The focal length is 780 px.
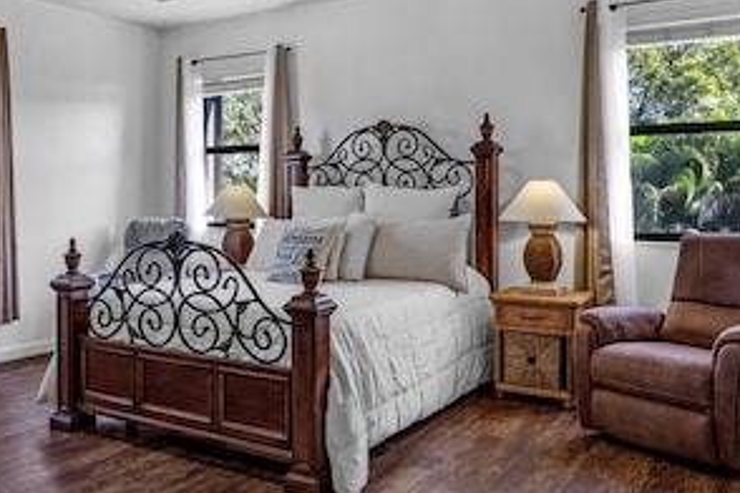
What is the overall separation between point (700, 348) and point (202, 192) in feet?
12.5

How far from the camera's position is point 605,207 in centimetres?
454

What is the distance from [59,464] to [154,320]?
73cm

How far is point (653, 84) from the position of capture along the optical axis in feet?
15.0

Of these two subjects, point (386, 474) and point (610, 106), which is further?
point (610, 106)

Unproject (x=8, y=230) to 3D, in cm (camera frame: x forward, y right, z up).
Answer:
(495, -240, 11)

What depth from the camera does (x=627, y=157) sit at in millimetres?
4532

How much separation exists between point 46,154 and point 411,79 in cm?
265

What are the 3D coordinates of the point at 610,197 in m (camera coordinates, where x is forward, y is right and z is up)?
(4.54, 1.33, 0.29)

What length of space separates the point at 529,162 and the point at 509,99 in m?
0.41

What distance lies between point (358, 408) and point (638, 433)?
126cm

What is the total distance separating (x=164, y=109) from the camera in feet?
20.7

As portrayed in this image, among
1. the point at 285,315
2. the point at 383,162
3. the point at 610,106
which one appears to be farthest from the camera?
the point at 383,162

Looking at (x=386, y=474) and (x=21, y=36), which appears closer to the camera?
(x=386, y=474)

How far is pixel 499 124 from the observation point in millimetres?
4954

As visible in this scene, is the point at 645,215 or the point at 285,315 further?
the point at 645,215

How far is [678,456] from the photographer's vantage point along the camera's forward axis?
139 inches

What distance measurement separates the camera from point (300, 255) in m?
4.21

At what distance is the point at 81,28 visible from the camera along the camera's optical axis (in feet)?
18.2

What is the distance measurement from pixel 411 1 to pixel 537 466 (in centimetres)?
313

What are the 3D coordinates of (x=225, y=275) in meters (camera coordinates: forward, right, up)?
(3.82, -0.73, -0.14)

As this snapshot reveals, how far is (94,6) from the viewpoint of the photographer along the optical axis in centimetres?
545

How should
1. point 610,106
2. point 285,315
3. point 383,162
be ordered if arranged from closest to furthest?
point 285,315, point 610,106, point 383,162
